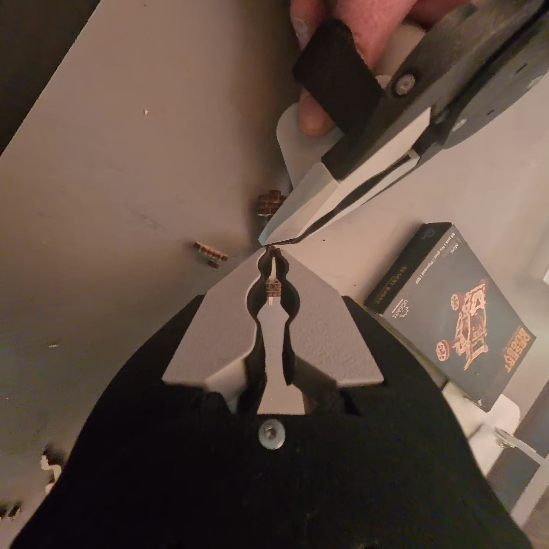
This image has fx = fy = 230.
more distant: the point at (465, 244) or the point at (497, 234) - The point at (497, 234).
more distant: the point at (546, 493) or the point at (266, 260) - The point at (546, 493).
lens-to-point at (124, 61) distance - 12.2cm.
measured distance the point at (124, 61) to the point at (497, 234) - 32.9cm.
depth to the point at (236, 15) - 13.2cm.
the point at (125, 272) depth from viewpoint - 14.1cm.
